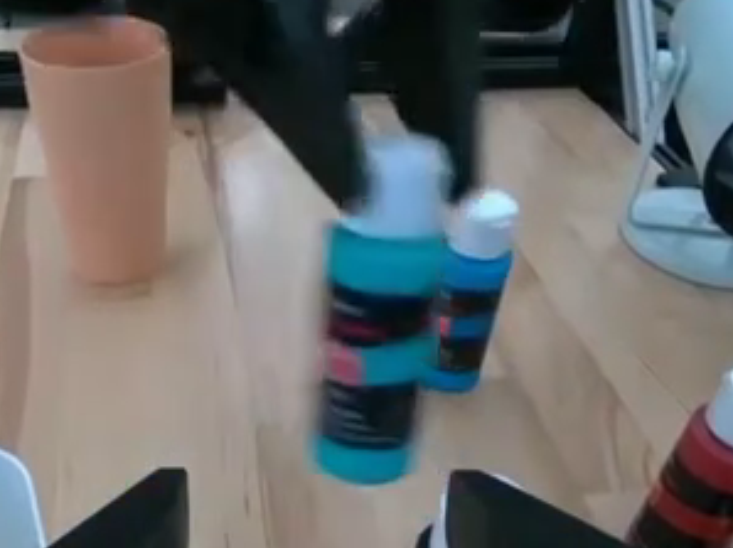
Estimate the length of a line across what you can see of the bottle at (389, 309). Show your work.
Real size ≈ 2.5 cm
Edges: (329, 306), (429, 312)
Size in the image = √((429 - 329)² + (312 - 306)²) = 100 px
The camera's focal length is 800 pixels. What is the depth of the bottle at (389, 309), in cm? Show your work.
Distance = focal length × real size / size in the image = 800 × 2.5 / 100 = 20.0 cm
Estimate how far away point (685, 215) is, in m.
0.498
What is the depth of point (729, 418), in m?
0.263
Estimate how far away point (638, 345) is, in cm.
43.0
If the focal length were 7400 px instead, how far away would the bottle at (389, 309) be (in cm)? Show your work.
Distance = focal length × real size / size in the image = 7400 × 2.5 / 100 = 185.0 cm
